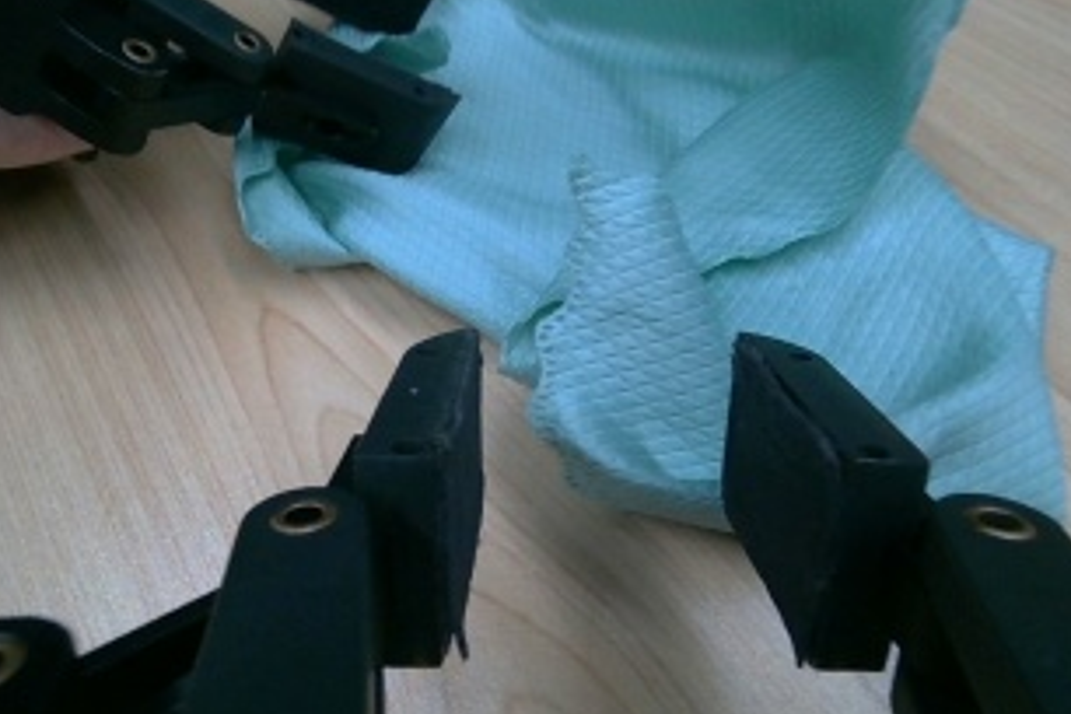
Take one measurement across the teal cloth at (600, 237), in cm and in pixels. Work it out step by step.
Real span ~ 14.5 cm
Edge pixels: (269, 248), (993, 226)
Span in the image = sqrt((993 - 269)**2 + (248 - 226)**2) = 724 px
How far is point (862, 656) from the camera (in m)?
0.076
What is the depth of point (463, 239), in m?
0.167
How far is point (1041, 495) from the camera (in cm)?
12.3
